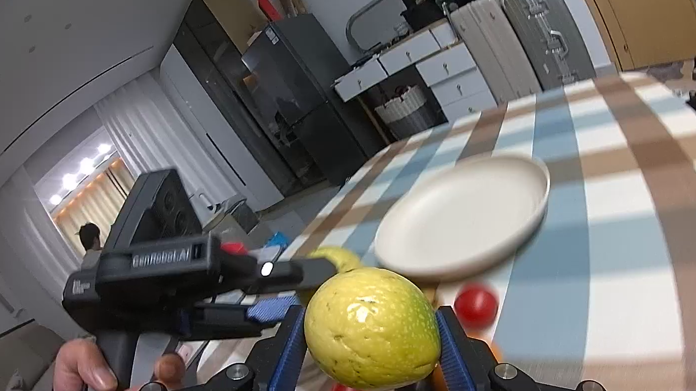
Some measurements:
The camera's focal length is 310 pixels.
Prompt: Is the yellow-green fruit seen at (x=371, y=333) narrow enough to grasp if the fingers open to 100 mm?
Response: yes

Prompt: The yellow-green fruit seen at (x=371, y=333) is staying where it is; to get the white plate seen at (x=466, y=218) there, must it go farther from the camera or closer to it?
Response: closer

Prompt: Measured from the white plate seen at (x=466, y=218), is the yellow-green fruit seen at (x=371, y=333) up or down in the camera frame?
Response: down

